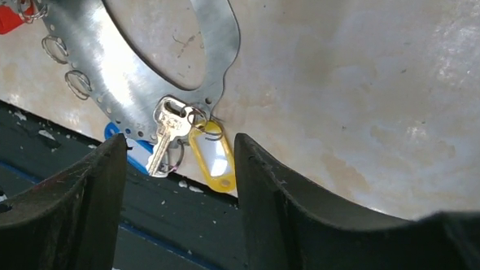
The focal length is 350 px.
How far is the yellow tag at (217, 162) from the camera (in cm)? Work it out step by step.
Actual size ≈ 4.1 cm
Edges: (204, 132), (230, 190)
Size in the image = √((230 − 204)² + (190 − 132)²) = 64 px
Depth = focal length × actual size / size in the image = 350 × 4.1 / 64 = 22.4 cm
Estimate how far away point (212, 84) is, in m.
0.203
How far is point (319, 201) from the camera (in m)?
0.078
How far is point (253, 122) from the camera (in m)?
0.200
